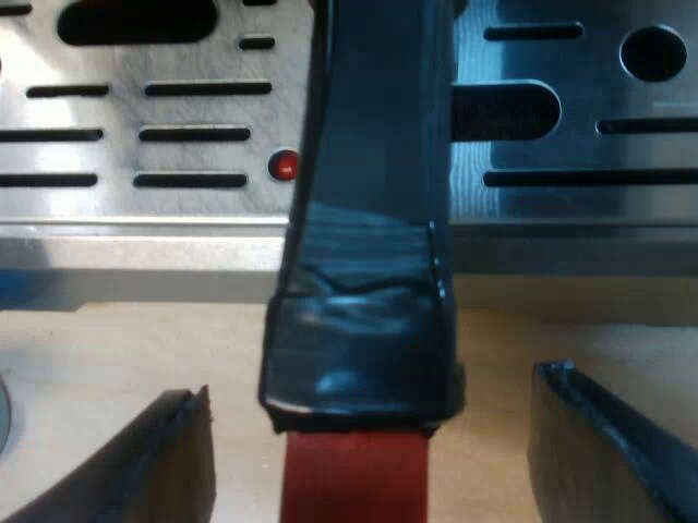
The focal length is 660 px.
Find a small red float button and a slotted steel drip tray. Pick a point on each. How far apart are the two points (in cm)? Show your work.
Small red float button: pixel (285, 160), depth: about 20.9 cm
Slotted steel drip tray: pixel (139, 142), depth: about 21.6 cm
Gap across the image: about 4.8 cm
Depth gap = 21.6 - 20.9 = 0.7 cm
Straight-line distance = sqrt(gap across the image^2 + depth gap^2) = sqrt(4.8^2 + 0.7^2) = 4.9 cm
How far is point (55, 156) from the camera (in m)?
0.218
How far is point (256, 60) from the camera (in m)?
0.217
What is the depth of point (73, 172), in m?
0.217
